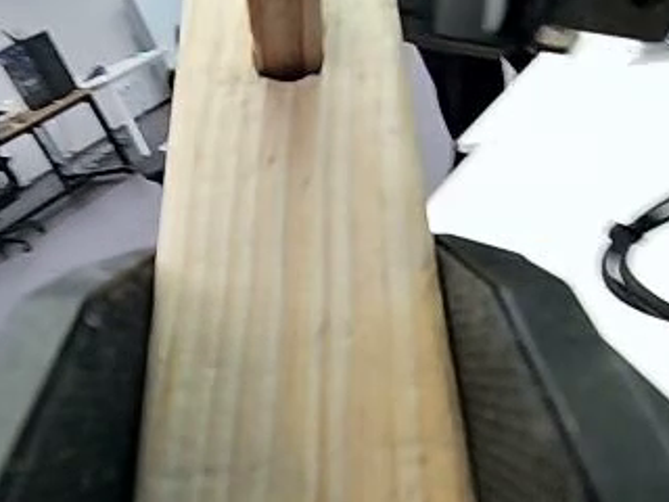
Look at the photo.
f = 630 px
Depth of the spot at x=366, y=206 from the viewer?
94 millimeters
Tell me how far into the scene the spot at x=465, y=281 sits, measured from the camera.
82 millimeters
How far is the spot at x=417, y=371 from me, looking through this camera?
81 millimeters
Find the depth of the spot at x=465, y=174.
805 millimeters
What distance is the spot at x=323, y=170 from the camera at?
96 millimeters
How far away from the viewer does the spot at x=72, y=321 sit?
66 millimeters
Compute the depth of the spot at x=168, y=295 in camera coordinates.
85 millimeters
